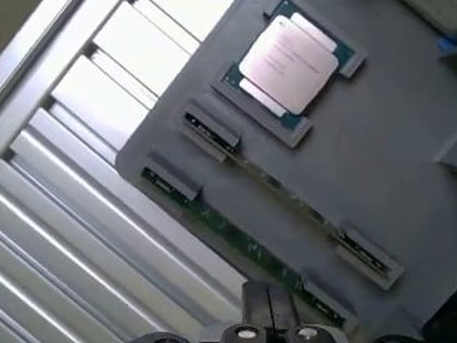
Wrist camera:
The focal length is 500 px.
width across the square silver processor at (285, 64): 4 cm.
the square silver processor at (285, 64) depth: 26 cm.
